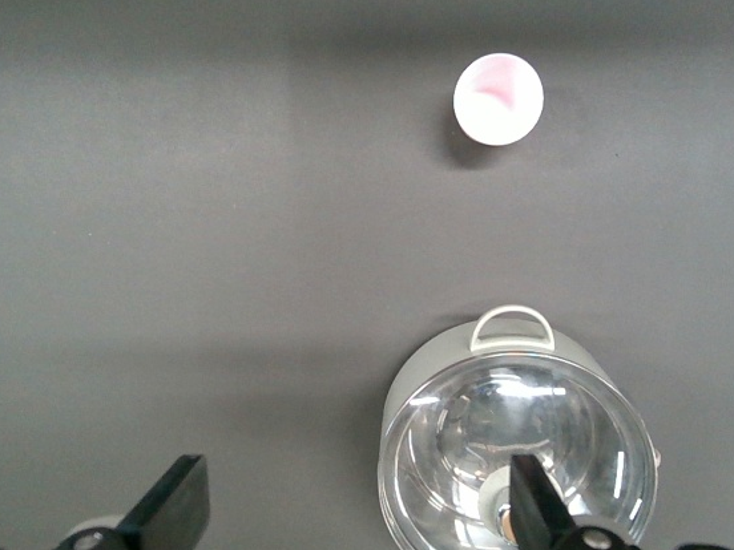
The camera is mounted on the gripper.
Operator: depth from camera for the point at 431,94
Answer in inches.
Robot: Depth: 21.0 inches.
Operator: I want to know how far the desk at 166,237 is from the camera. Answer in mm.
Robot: It's about 580 millimeters away.
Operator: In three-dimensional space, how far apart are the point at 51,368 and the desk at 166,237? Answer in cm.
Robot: That's roughly 22.1 centimeters.
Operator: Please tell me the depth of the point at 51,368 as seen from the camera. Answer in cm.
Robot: It's roughly 61.7 centimeters from the lens.
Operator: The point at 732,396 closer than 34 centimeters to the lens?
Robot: No.
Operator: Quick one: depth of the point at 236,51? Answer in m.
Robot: Somewhere near 0.546 meters.
